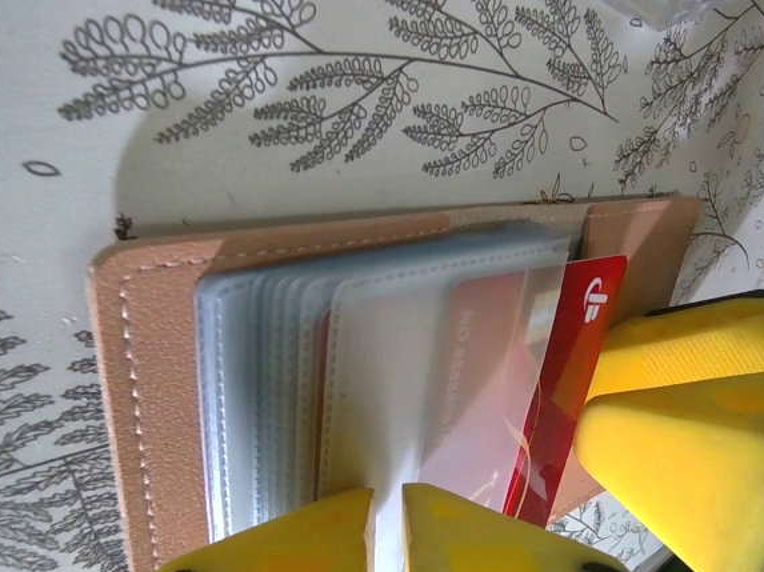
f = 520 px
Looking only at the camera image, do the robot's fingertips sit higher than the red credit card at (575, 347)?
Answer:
No
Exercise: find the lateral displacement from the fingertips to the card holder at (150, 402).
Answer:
35 mm left
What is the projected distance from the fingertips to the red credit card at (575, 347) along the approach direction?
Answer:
33 mm
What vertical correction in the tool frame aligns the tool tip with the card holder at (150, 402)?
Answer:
29 mm up
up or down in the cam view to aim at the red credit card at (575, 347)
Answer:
Up
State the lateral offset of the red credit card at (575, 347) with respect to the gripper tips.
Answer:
42 mm right
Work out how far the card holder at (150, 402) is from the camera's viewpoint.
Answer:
74 mm
